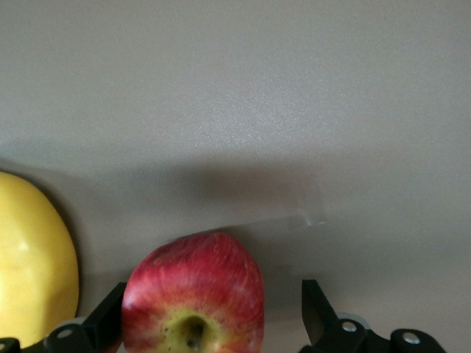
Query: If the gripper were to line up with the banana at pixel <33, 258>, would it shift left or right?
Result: Left.
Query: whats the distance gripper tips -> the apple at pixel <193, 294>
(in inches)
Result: 1.9 in.
